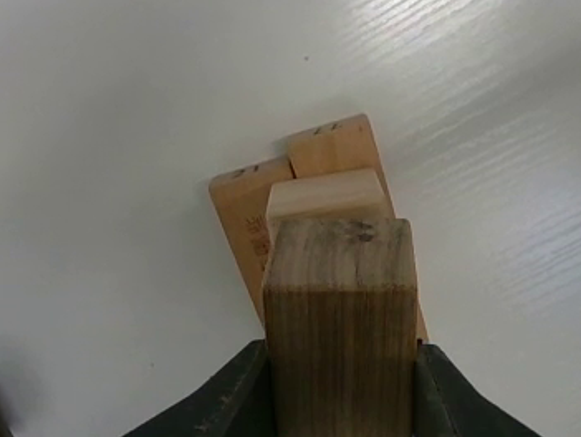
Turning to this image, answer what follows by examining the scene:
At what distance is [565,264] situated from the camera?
0.206 meters

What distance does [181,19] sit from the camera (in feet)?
0.618

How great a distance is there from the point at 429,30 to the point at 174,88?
2.94 inches

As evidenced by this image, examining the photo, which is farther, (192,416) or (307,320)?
(307,320)

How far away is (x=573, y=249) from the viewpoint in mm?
205

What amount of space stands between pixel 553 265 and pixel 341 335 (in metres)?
0.114

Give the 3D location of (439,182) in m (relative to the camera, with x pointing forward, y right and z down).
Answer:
(0.199, 0.046, -0.011)

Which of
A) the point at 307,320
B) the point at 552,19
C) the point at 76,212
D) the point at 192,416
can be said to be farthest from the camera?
the point at 76,212

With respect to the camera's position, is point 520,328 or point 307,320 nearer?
point 307,320

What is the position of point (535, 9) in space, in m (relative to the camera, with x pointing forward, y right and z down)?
(0.183, 0.070, -0.060)

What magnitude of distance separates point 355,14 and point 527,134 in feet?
0.206

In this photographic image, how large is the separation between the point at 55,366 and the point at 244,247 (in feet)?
0.269

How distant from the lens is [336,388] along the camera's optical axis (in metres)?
0.129

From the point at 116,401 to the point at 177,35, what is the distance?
124 millimetres

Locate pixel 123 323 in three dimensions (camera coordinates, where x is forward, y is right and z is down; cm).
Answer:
(21.8, -5.4, 3.5)

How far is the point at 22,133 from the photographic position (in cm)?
20.0

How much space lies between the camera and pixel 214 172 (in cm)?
20.1

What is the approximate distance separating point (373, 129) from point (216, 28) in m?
0.052

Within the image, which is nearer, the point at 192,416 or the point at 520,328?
the point at 192,416

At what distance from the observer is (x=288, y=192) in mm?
177

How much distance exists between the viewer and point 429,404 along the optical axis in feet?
0.330

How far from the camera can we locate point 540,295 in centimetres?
21.0

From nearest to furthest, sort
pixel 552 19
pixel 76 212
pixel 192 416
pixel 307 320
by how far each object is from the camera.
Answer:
pixel 192 416
pixel 307 320
pixel 552 19
pixel 76 212
